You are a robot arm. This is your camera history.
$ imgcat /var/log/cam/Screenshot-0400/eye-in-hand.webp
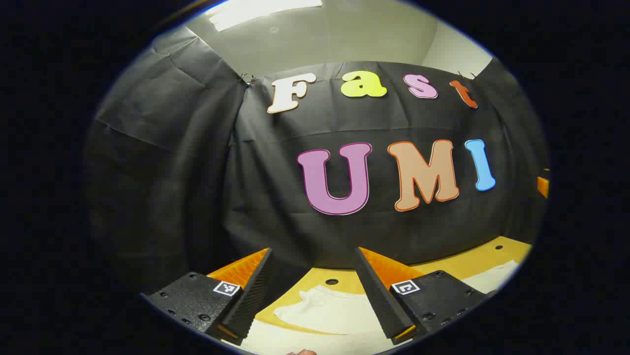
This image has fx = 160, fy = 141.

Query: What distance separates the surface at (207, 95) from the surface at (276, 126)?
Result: About 43.5 centimeters.
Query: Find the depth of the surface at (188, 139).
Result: About 47.9 centimeters.
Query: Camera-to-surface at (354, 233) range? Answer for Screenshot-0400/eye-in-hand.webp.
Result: About 59.4 centimeters.
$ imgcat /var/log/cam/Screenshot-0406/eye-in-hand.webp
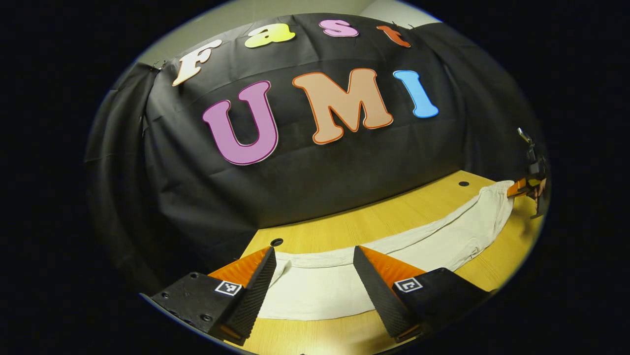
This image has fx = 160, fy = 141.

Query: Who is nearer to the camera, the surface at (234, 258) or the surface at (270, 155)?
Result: The surface at (270, 155).
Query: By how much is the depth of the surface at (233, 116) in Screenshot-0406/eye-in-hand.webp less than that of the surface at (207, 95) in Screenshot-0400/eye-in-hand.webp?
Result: 8.1 centimeters.
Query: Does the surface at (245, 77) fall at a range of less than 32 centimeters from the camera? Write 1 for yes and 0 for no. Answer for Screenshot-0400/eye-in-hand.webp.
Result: 0
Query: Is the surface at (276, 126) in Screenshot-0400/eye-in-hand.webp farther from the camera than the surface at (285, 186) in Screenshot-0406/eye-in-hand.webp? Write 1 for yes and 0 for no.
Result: 1
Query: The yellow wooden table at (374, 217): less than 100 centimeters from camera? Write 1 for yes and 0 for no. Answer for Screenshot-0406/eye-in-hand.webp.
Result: 1
